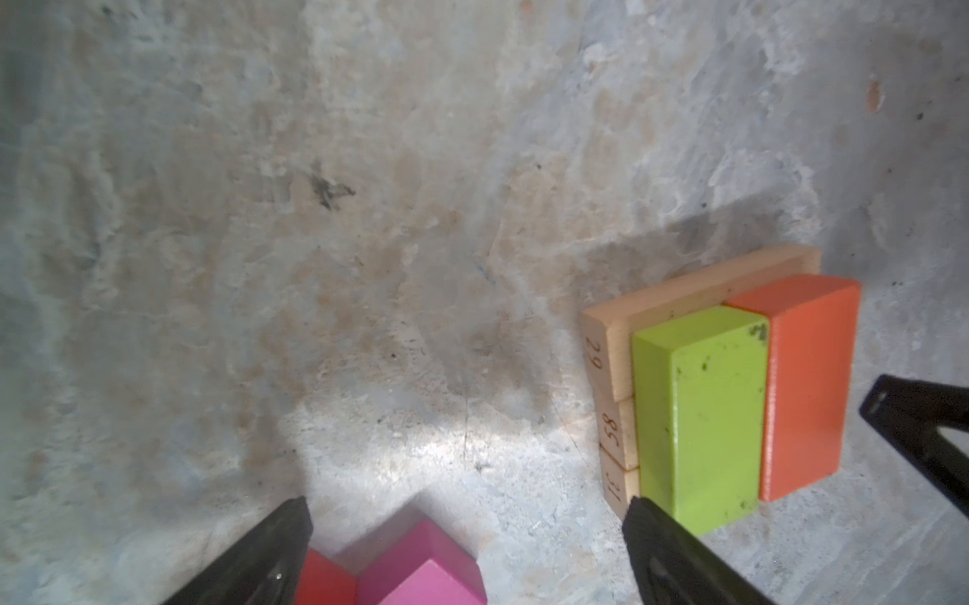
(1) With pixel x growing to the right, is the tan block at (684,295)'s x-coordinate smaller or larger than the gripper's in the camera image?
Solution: larger
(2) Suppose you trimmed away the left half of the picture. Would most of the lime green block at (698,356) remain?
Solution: yes
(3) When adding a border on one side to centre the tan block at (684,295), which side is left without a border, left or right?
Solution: left
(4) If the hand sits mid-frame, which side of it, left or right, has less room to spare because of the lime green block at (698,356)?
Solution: right
